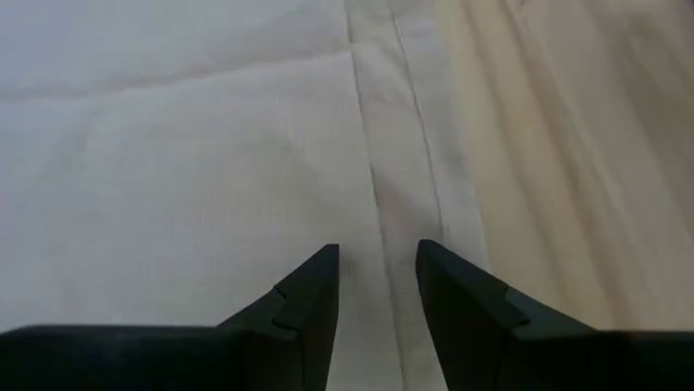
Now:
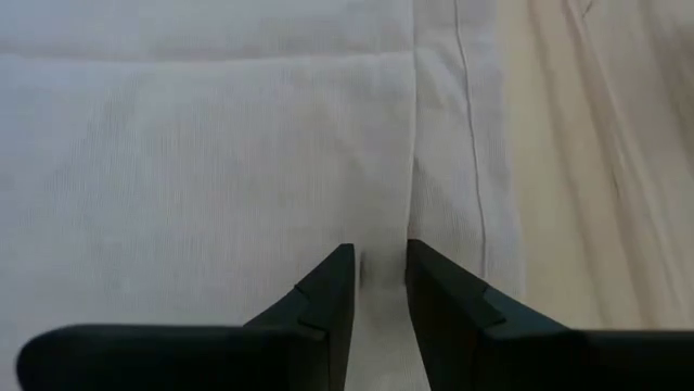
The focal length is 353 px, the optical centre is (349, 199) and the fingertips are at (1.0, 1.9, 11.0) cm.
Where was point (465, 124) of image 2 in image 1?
[413, 113]
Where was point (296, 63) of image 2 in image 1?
[240, 76]
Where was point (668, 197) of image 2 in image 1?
[632, 189]
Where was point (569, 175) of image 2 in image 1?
[521, 172]
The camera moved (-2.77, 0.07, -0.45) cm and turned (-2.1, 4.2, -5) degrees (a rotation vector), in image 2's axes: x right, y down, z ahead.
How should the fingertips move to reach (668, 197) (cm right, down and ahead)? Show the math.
In image 1: (632, 189)
Lens distortion: small
Corrected for the turn = (632, 189) rotated by (2.1, -4.2, 5) degrees = (592, 199)
Shift in x = 592 − 668 = -76 px
Pixels from centre = 592 − 349 = 243 px
Depth = (focal length × move right − pixels from centre × move ahead) / shift = (353 × (-2.77) − 243 × (-0.45)) / (-76) = (-977.81 − (-109.35)) / (-76) = -868.46 / (-76) = 11.4 cm
Right of the camera ≈ 10.5 cm
Down from the camera ≈ -0.1 cm
From the fingertips = (right, down, depth) − fingertips = (10.5, -0.1, 11.4) − (1.0, 1.9, 11.0) = (9.5, -2.0, 0.4) cm
Would the fingertips close on that exact spot? no
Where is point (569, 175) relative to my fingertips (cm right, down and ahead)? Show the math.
In image 1: (521, 172)
Lens distortion: small
Corrected for the turn = (521, 172) rotated by (2.1, -4.2, 5) degrees = (493, 174)
Shift in x = 493 − 569 = -76 px
Pixels from centre = 493 − 349 = 144 px
Depth = (focal length × move right − pixels from centre × move ahead) / shift = (353 × (-2.77) − 144 × (-0.45)) / (-76) = (-977.81 − (-64.8)) / (-76) = -913.01 / (-76) = 12.0 cm
Right of the camera = (x − centre x) × depth / focal length = (569 − 349) × 12.0 / 353 = 7.5 cm
Down from the camera = (y − centre y) × depth / focal length = (175 − 199) × 12.0 / 353 = -0.8 cm
From the fingertips = (right, down, depth) − fingertips = (7.5, -0.8, 12.0) − (1.0, 1.9, 11.0) = (6.5, -2.7, 1.0) cm
Would the fingertips close on that exact spot? no
